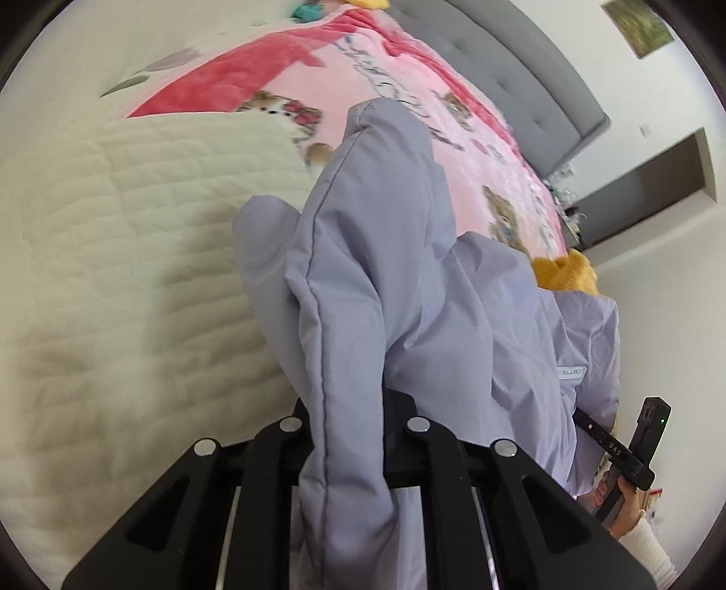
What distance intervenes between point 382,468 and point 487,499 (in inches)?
1.30

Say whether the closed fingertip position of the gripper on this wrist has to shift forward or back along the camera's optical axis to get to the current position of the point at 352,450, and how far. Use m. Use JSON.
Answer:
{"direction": "back", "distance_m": 0.062}

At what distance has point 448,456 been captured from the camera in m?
0.065

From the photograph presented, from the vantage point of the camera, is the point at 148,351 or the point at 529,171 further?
the point at 529,171

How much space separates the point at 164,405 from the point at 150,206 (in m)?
0.155

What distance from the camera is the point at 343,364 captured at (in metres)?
0.080

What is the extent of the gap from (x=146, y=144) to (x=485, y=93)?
4.706 ft

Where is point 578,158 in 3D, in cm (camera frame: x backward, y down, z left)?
(-120.5, -95.7, -141.3)

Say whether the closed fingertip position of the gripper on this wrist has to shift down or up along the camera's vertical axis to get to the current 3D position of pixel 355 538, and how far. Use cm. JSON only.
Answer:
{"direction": "down", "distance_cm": 3.1}

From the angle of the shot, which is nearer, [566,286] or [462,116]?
[566,286]

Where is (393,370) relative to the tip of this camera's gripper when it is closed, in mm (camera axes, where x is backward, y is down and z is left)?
(1, -5, -16)

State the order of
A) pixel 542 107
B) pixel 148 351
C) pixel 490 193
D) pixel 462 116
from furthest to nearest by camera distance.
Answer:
pixel 542 107 > pixel 462 116 > pixel 490 193 > pixel 148 351

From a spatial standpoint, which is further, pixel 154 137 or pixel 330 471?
pixel 154 137

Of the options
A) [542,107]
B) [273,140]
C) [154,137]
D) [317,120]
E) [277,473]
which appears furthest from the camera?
[542,107]

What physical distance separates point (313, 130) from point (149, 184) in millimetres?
267

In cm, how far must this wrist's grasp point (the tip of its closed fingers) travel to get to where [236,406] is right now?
10.4

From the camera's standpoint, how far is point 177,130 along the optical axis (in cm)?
19.0

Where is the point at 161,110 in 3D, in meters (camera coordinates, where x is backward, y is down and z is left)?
(-0.231, -0.259, 0.260)

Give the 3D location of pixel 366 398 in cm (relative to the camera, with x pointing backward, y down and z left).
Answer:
(-7.9, 2.7, -0.2)

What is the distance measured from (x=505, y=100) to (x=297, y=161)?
4.461ft

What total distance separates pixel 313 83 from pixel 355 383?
1.824 ft

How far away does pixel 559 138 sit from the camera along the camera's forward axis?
1.038 metres

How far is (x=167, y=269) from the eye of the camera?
17.4 cm

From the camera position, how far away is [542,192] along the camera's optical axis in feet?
3.255

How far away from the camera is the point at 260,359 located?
19.7 centimetres

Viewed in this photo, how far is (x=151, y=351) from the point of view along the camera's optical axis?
0.152m

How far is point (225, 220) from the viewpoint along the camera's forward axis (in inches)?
8.37
